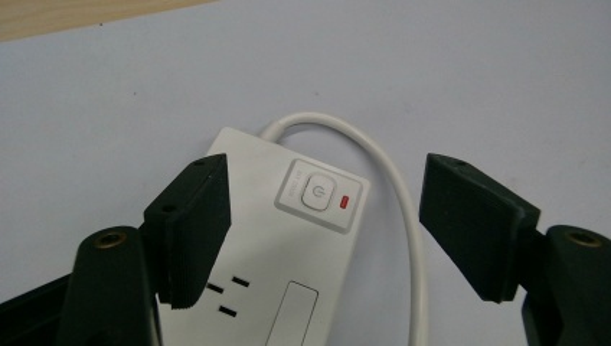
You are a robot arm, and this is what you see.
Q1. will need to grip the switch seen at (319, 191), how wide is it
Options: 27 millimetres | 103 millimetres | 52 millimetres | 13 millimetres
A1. 13 millimetres

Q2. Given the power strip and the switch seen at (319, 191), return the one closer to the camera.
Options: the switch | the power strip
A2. the power strip

